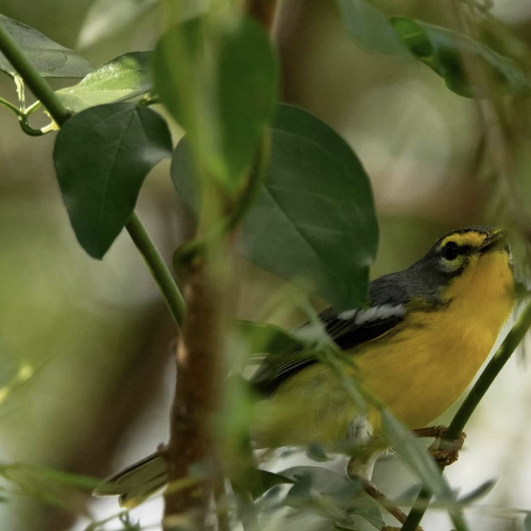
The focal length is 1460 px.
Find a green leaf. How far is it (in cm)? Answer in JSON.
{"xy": [314, 211], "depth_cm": 25.8}
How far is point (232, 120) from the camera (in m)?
0.206
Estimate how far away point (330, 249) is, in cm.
26.0
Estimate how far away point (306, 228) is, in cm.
25.9
